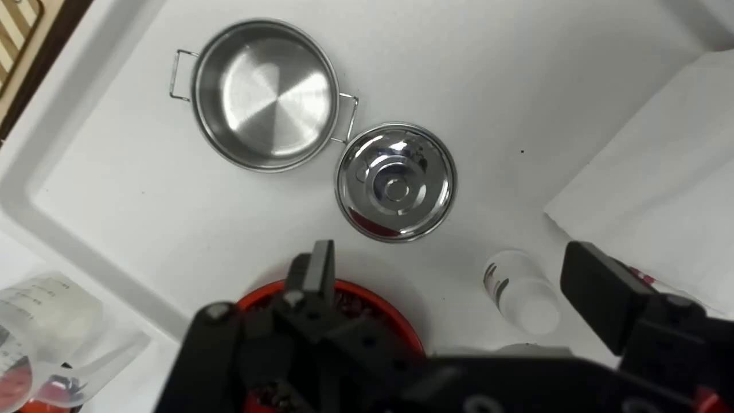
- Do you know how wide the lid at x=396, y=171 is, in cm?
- Roughly 9.3 centimeters.
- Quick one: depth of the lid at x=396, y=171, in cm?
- Around 32.4 centimeters.
